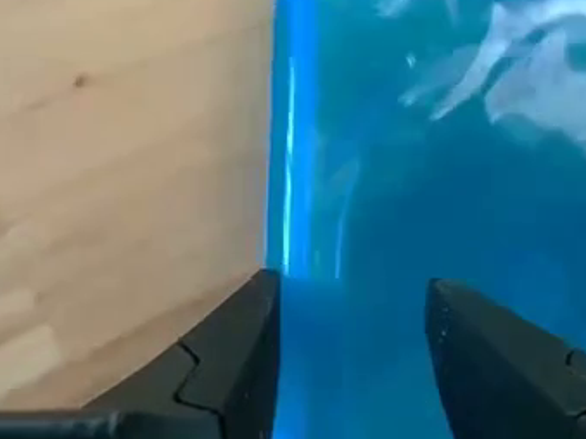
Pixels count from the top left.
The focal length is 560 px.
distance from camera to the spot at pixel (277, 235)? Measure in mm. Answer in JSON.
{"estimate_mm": 123}

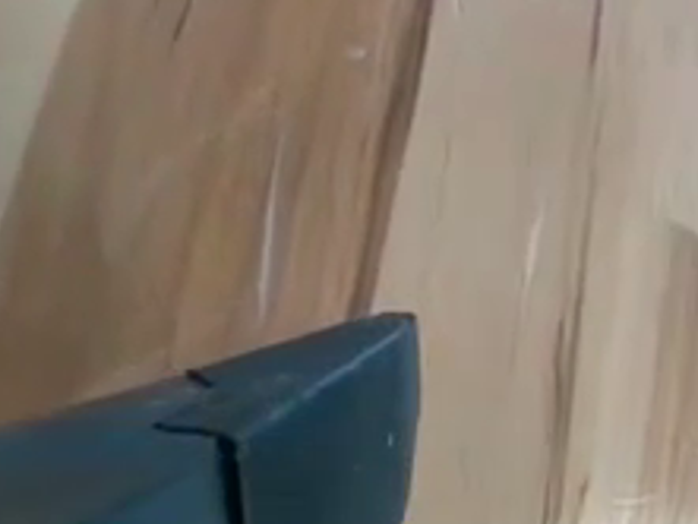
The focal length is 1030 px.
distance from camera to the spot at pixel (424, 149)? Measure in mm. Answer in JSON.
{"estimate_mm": 136}

